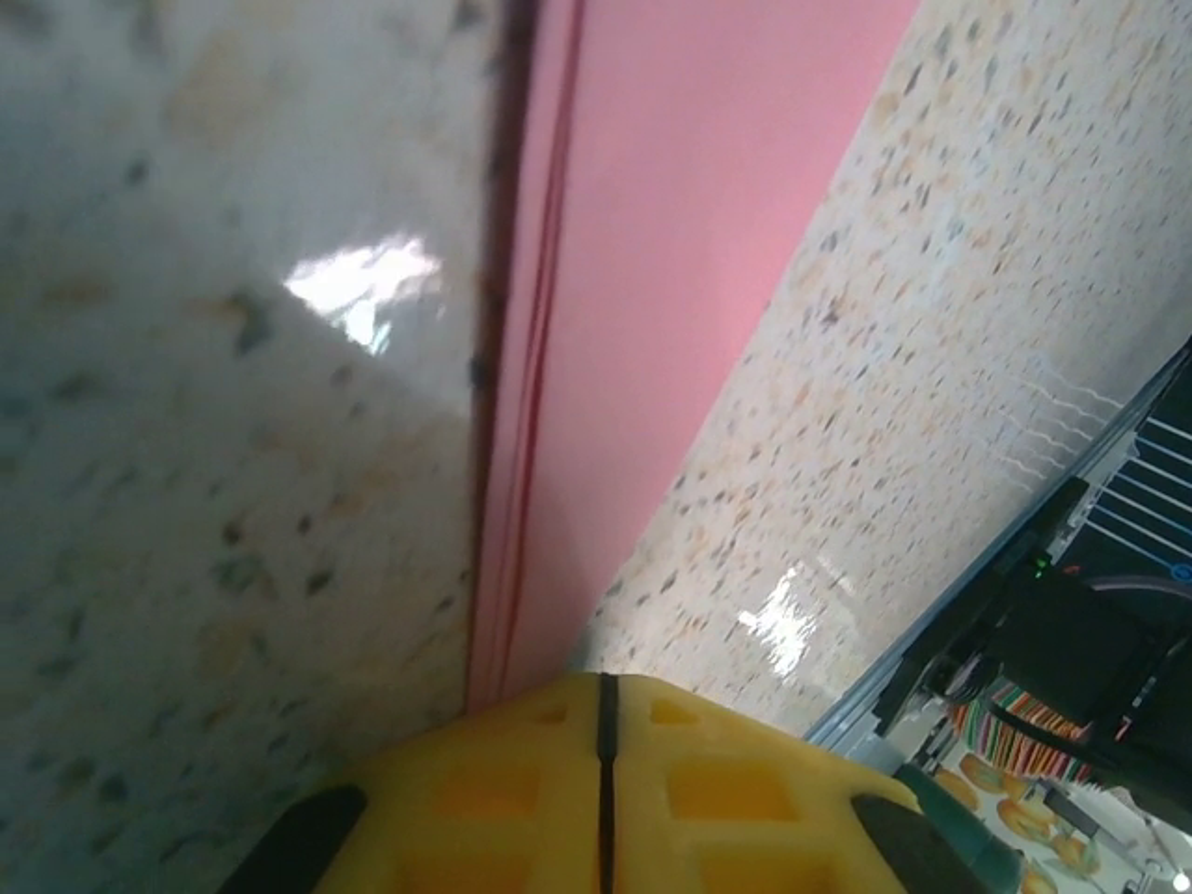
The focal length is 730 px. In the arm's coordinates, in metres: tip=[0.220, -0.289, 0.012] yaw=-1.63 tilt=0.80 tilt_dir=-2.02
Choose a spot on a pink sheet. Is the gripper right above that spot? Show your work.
Pink sheet: pixel (693, 121)
Where the gripper would land: (583, 690)
Offset right in the image ≈ 0.013 m
Offset up in the image ≈ 0.070 m
Image right, in the arm's axes = (cos(yaw), sin(yaw)) = (cos(-1.63), sin(-1.63)) = (-0.059, -0.998)
Image up, in the arm's axes = (-sin(yaw), cos(yaw)) = (0.998, -0.059)
Move = offset right × image right + offset up × image up = 0.013 × (-0.059, -0.998) + 0.070 × (0.998, -0.059) = (0.069, -0.017) m
Goal = tip + move = (0.220, -0.289) + (0.069, -0.017) = (0.289, -0.306) m
Length of the move = √(0.069² + (-0.017)²) = 0.071 m
Lined up (within 0.02 m)? 0.071 ≥ 0.02, so no
